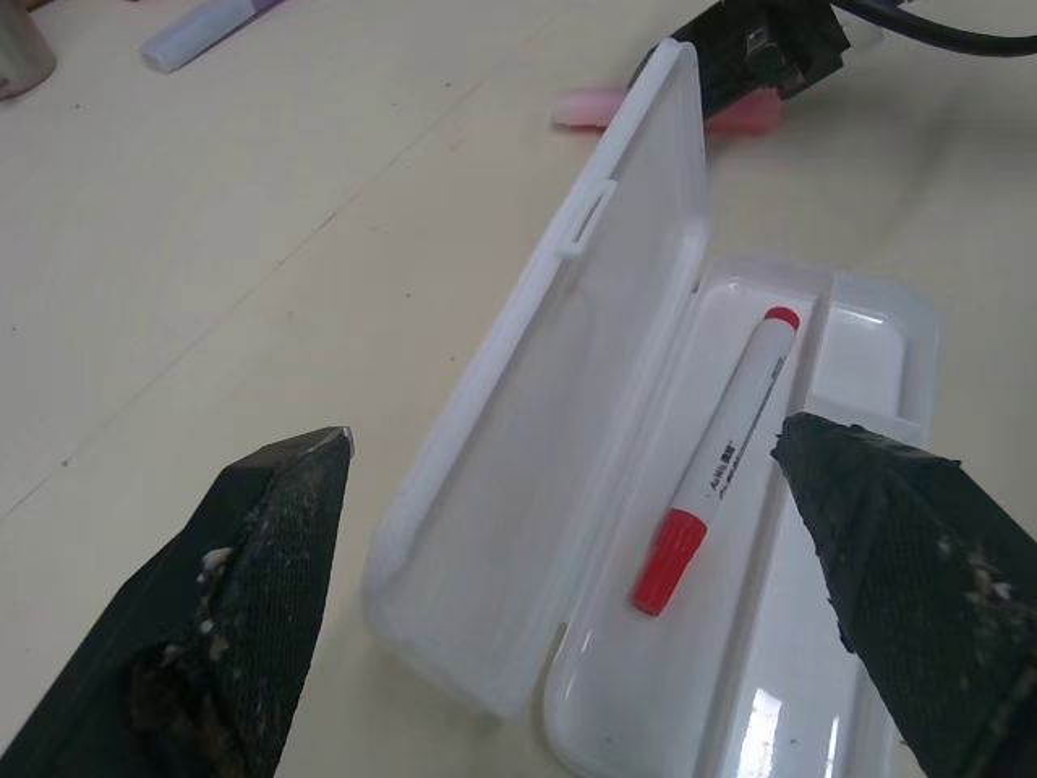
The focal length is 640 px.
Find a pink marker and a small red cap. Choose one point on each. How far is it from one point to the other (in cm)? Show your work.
Pink marker: pixel (736, 417), depth ≈ 22.2 cm
Small red cap: pixel (682, 534), depth ≈ 19.8 cm
Offset in the image plane ≈ 4.3 cm
Depth offset = 22.2 - 19.8 = 2.4 cm
Distance = √(offset in the image plane² + depth offset²) = √(4.3² + 2.4²) = 4.9 cm
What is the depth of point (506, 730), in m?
0.18
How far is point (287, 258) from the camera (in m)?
0.30
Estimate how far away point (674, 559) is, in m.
0.20
